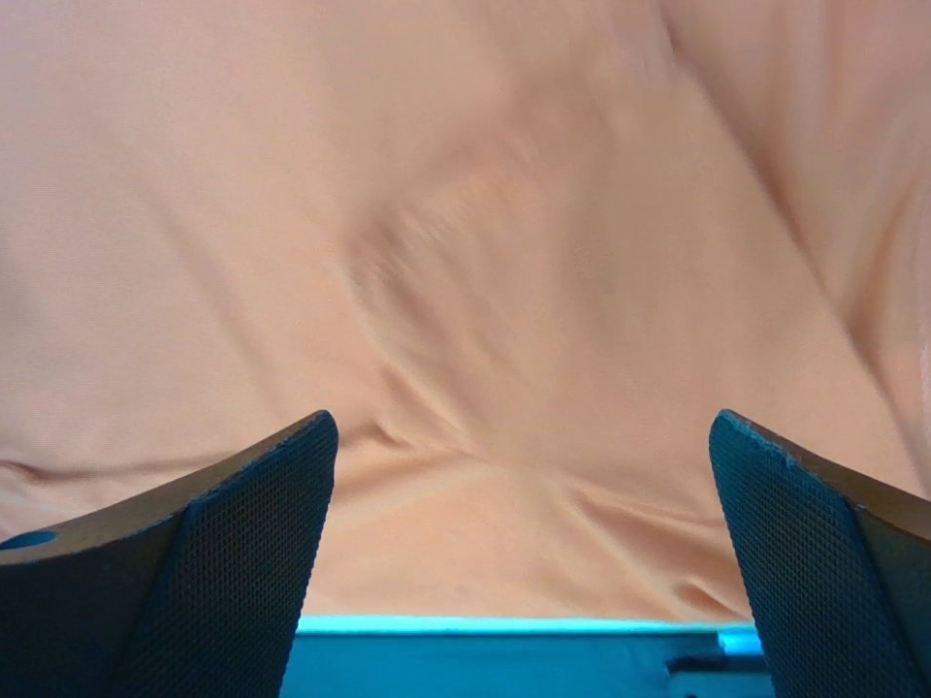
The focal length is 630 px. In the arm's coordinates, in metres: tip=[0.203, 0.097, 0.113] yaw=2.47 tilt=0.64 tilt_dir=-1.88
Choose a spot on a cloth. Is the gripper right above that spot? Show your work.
Cloth: pixel (522, 229)
Spot straight below the gripper: (594, 321)
Offset right in the image: about -0.027 m
Offset up in the image: about 0.034 m
Image right, in the arm's axes = (cos(yaw), sin(yaw)) = (cos(2.47), sin(2.47)) = (-0.783, 0.622)
Image up, in the arm's axes = (-sin(yaw), cos(yaw)) = (-0.622, -0.783)
Move = offset right * image right + offset up * image up = -0.027 * (-0.783, 0.622) + 0.034 * (-0.622, -0.783) = (0.000, -0.043) m
New position = tip + move = (0.203, 0.097) + (0.000, -0.043) = (0.203, 0.054) m
Distance to move = sqrt(0.000^2 + (-0.043)^2) = 0.043 m
Lined up (within 0.02 m)? 0.043 >= 0.02, so no
